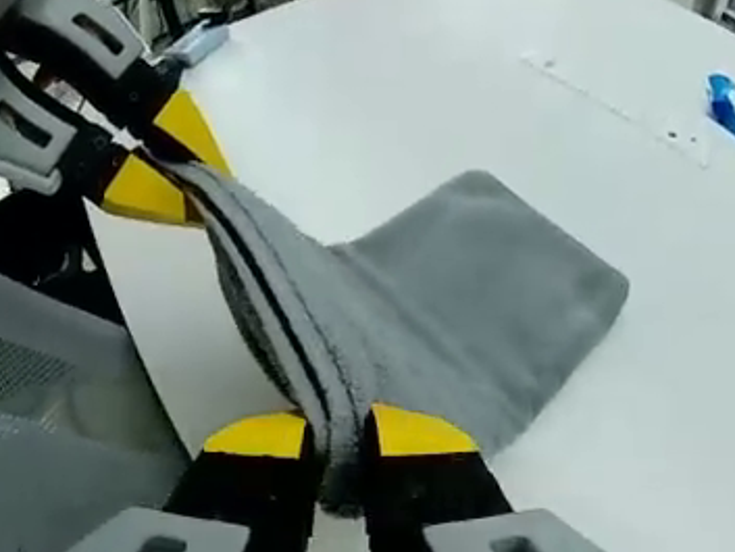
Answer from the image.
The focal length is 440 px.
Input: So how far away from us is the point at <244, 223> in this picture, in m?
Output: I'd say 0.141 metres.
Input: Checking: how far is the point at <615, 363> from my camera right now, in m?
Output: It's 0.290 metres away.
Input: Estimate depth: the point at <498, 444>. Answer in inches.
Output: Depth: 10.5 inches.
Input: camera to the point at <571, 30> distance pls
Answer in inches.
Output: I'd estimate 23.2 inches.
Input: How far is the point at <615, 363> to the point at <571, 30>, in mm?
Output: Around 572 millimetres.
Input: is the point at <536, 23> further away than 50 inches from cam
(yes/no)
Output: No
